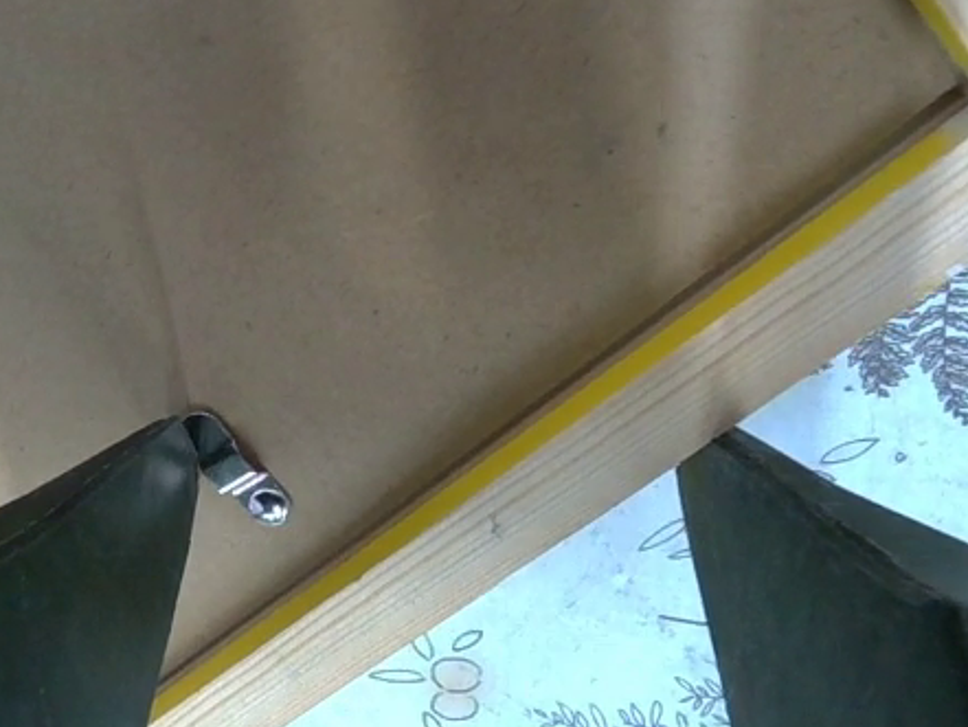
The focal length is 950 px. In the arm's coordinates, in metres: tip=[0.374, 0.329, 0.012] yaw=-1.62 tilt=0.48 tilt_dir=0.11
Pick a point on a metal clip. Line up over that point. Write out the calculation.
Metal clip: pixel (242, 477)
Spot straight below the gripper: (436, 439)
Gap right in the picture ≈ -0.032 m
Gap up in the picture ≈ -0.008 m
Picture right, in the arm's axes = (cos(yaw), sin(yaw)) = (cos(-1.62), sin(-1.62)) = (-0.049, -0.999)
Picture up, in the arm's axes = (-sin(yaw), cos(yaw)) = (0.999, -0.049)
Move = gap right × picture right + gap up × picture up = -0.032 × (-0.049, -0.999) + (-0.008) × (0.999, -0.049) = (-0.006, 0.032) m
Target = tip + move = (0.374, 0.329) + (-0.006, 0.032) = (0.368, 0.361) m
Distance to move = √((-0.006)² + 0.032²) = 0.033 m
Lined up to begin with (within 0.02 m)? 0.033 ≥ 0.02, so no
